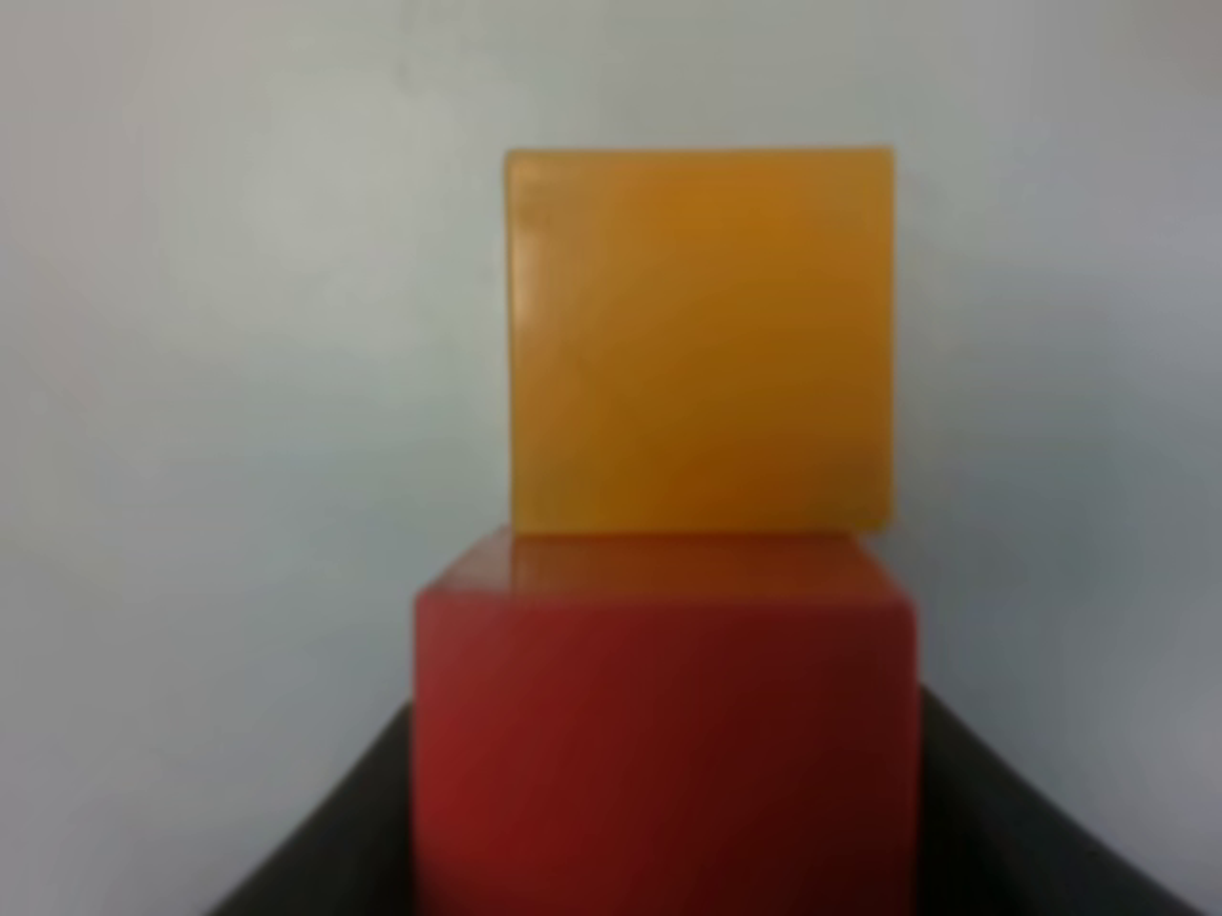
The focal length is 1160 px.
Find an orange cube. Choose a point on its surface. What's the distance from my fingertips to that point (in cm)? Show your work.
Where the fingertips would meet: at (639, 749), depth ~ 12.0 cm
Orange cube: at (701, 294), depth ~ 11.8 cm
Ahead = object depth - fingertip depth = 11.8 - 12.0 = -0.2 cm
Right of the fingertips ~ 0.6 cm
Down from the fingertips ~ -4.7 cm
Distance = sqrt(ahead**2 + right**2 + down**2) = sqrt((-0.2)**2 + 0.6**2 + (-4.7)**2) = 4.7 cm
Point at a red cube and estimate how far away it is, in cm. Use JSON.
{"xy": [669, 724], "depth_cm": 8.8}
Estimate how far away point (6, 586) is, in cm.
15.3
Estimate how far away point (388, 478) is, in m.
0.15
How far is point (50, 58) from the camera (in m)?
0.15
